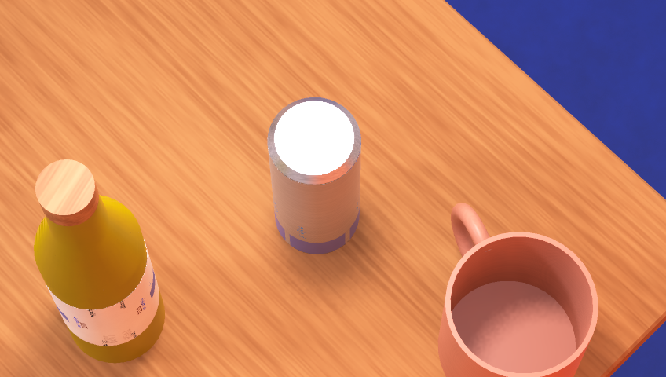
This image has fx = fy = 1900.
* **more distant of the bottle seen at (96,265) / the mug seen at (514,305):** The mug
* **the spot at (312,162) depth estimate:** 107 centimetres
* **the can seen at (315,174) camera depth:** 106 centimetres
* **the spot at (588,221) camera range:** 119 centimetres
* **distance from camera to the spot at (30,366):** 116 centimetres
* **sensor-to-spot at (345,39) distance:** 124 centimetres
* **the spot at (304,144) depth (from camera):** 107 centimetres
